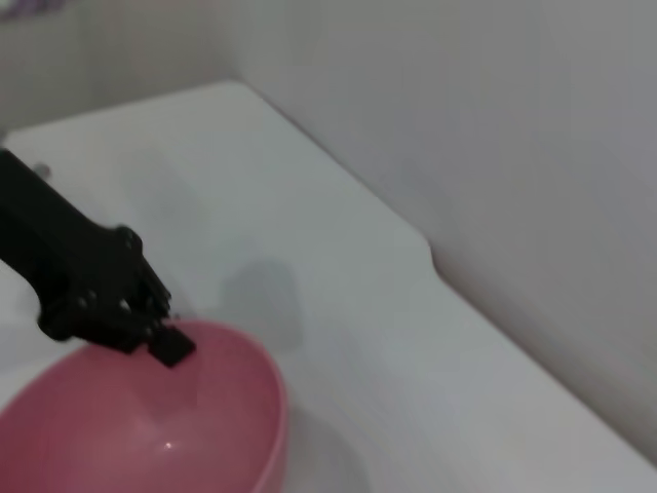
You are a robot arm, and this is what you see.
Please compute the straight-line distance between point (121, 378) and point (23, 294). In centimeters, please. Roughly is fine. 17 cm
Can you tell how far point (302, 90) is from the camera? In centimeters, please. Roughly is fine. 64 cm
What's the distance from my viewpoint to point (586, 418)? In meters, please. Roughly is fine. 0.41 m
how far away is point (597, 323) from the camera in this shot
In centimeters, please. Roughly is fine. 40 cm
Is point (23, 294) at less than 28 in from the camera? Yes
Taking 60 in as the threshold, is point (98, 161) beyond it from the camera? No
